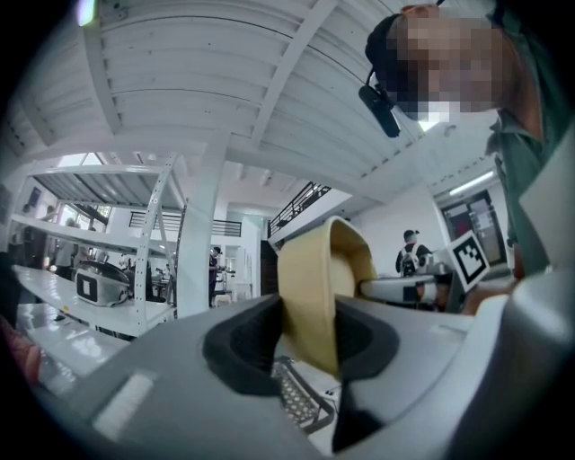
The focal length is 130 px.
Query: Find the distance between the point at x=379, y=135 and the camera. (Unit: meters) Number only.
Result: 1.40
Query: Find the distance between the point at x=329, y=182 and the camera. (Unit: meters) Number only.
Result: 2.07
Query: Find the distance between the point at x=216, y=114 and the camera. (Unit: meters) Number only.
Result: 1.08
